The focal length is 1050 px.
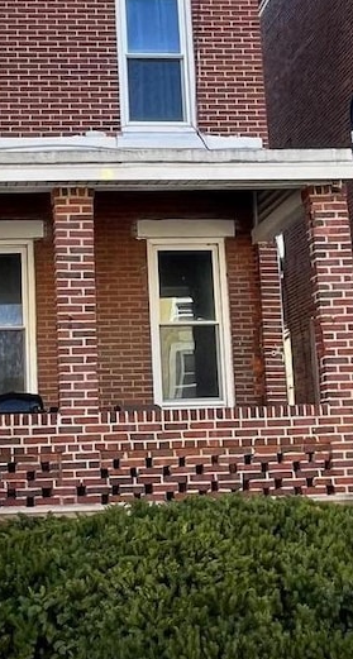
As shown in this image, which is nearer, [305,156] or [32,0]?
[305,156]

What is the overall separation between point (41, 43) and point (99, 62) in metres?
0.67

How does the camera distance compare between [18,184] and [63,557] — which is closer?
[63,557]

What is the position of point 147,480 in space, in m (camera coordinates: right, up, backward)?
(-0.25, -1.26, -8.84)

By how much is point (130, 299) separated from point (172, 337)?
0.63m

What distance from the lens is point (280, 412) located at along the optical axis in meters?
9.34

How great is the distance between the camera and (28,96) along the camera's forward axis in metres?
11.3

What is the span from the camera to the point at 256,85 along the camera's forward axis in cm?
1187

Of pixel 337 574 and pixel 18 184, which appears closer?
pixel 337 574

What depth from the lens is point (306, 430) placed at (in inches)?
364

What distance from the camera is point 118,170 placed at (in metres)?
9.22

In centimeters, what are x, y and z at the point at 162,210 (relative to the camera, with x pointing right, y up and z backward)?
(-15, 128, -1137)

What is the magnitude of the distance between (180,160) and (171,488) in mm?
2915

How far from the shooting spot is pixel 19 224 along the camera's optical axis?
11.1 metres

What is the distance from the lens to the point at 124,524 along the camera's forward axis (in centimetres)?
628

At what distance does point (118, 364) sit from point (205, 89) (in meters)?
3.24

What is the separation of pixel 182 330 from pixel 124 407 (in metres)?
1.12

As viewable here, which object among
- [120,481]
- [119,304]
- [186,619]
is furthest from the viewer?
[119,304]

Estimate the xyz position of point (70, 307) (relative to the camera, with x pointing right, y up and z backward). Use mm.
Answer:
(-918, 186, -9051)

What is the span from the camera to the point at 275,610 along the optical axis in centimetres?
524

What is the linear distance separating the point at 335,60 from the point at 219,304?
244 inches

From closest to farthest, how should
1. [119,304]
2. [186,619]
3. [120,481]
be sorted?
1. [186,619]
2. [120,481]
3. [119,304]

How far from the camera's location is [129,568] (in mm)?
5487
